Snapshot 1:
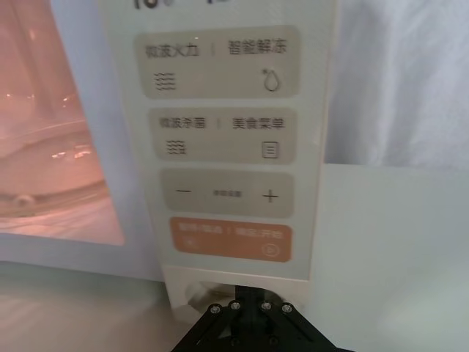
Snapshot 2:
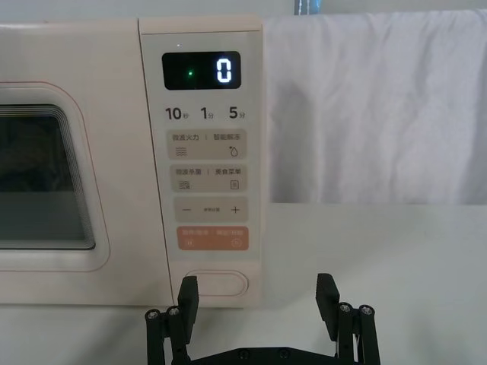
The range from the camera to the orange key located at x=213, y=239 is 24.6 cm.
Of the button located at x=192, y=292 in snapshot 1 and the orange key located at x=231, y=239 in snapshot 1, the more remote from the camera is the button.
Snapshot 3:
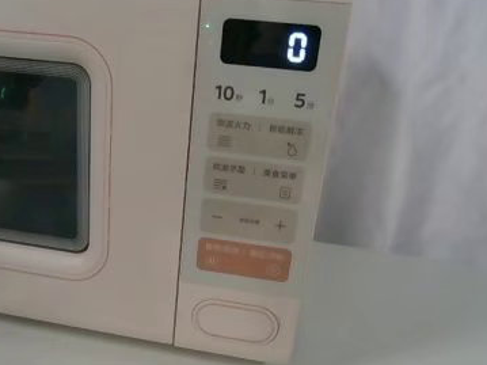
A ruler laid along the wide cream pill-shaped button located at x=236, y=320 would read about 5.7 cm.
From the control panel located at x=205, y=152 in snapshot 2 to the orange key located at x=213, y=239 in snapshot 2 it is 7.3 cm.
